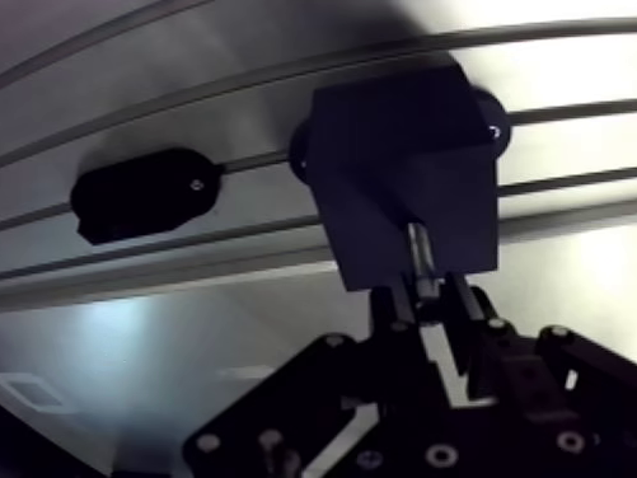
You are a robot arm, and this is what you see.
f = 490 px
> What is the range offset of the surface at x=69, y=307 behind the surface at x=294, y=192? Reply in plain English.
Looks like 7.4 cm.
> What distance is the dark block located at x=394, y=139 from the camera at? Reply in plain English.
It's 19.2 cm away.
> the depth at the surface at x=89, y=331? Reply in plain English.
38.5 cm or so.
> At what distance from the camera does the surface at x=584, y=193 appear? Reply in plain English.
Estimated at 27.2 cm.
> What's the depth of the surface at x=144, y=318 in this frame? Reply in plain English.
Approximately 36.8 cm.
> How much distance separates the camera from the surface at x=532, y=305? Reply in plain English.
About 33.4 cm.
